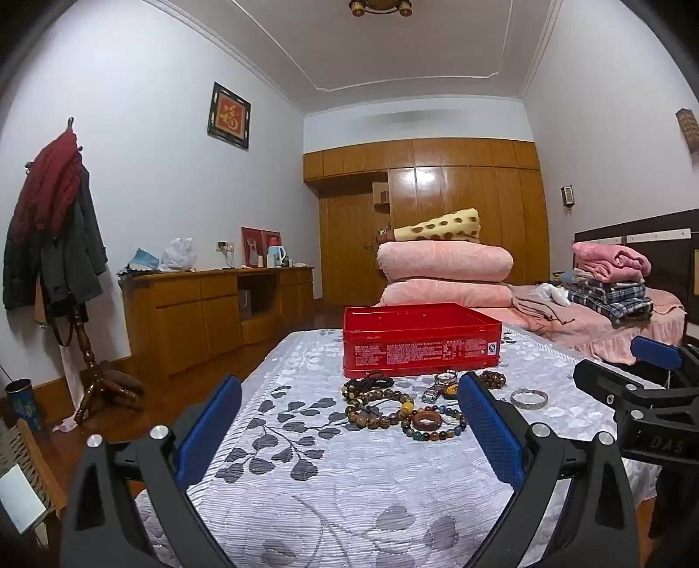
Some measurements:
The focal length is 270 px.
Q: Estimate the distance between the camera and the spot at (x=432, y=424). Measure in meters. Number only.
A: 0.22
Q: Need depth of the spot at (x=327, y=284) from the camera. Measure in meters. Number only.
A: 4.46
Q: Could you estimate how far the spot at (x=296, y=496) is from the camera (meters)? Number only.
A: 0.15
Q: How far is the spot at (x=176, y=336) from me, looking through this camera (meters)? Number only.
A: 1.37
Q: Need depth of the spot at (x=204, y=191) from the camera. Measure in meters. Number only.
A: 2.04
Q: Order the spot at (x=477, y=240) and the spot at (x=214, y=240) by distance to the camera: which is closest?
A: spot at (x=477, y=240)
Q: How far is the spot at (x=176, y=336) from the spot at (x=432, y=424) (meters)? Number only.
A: 1.61
